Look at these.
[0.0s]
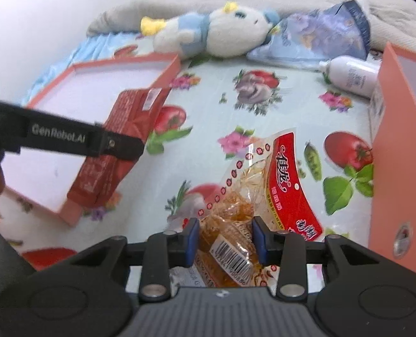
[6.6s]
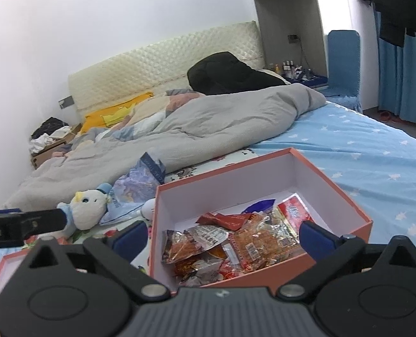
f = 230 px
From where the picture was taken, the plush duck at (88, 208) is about 609 mm away.
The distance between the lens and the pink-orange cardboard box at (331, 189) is 390 mm.
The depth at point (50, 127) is 1843 mm.
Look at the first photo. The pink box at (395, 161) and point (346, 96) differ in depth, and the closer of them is the pink box at (395, 161).
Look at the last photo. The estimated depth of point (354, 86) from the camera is 1486 mm.
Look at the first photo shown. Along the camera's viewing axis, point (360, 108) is 302 mm out.
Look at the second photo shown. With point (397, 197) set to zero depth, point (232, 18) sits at 1449 mm.
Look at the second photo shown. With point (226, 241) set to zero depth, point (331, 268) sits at -369 mm.
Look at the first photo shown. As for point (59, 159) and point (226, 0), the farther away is point (226, 0).
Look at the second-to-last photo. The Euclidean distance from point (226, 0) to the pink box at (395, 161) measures 594 mm.
